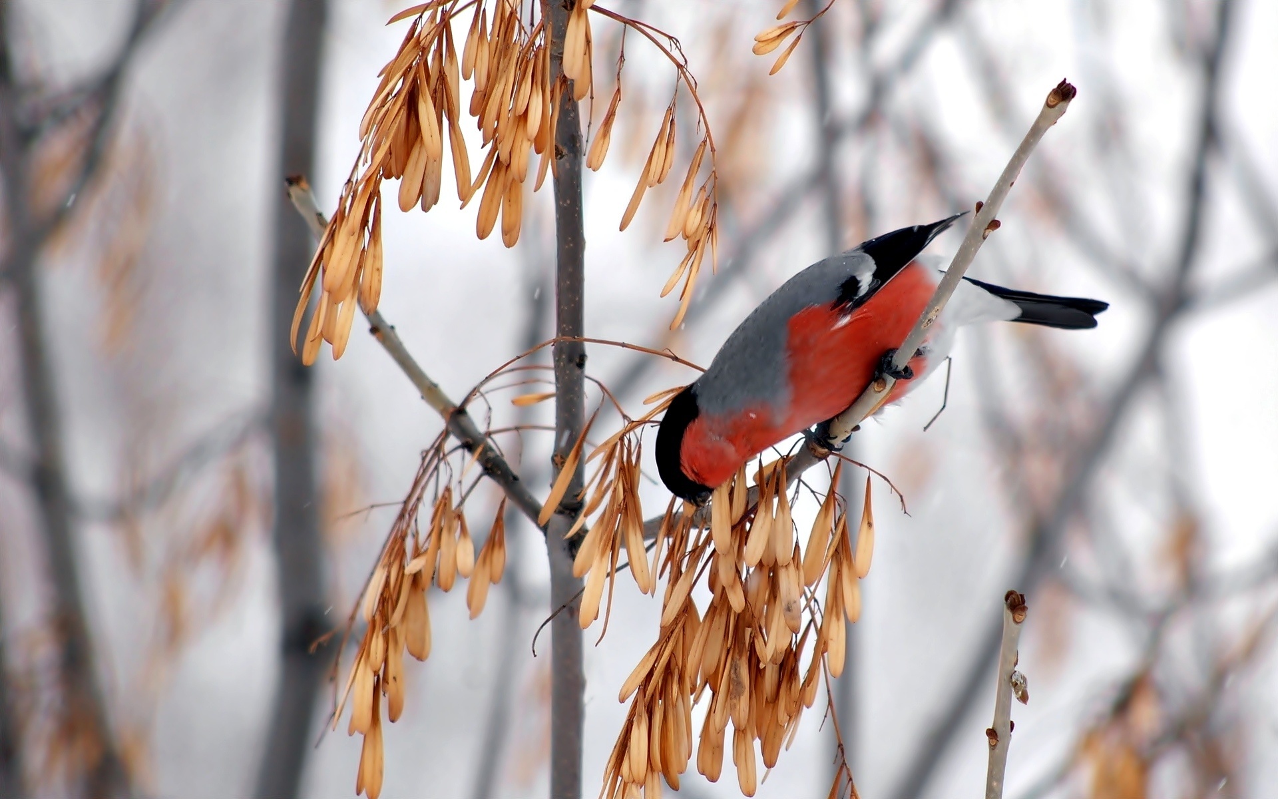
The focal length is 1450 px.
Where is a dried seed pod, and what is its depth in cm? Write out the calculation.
Pixel: (821, 534)
Opposite edges: (808, 586), (840, 462)
Size in pixels = √((840 − 808)² + (586 − 462)²) = 128 px
Real size ≈ 3.4 cm
Depth = focal length × real size / size in pixels = 1450 × 3.4 / 128 = 38.5 cm
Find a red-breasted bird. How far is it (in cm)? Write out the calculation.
Pixel: (830, 351)
Opposite edges: (657, 440), (1102, 302)
Size in pixels = √((1102 − 657)² + (440 − 302)²) = 466 px
Real size ≈ 15.8 cm
Depth = focal length × real size / size in pixels = 1450 × 15.8 / 466 = 49.2 cm
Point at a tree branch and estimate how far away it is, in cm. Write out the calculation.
Pixel: (928, 315)
Opposite edges: (652, 537), (1073, 88)
Size in pixels = √((1073 − 652)² + (537 − 88)²) = 616 px
Real size ≈ 15.9 cm
Depth = focal length × real size / size in pixels = 1450 × 15.9 / 616 = 37.4 cm
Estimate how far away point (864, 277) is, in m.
0.506
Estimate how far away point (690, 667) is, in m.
0.382
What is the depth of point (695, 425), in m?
0.471
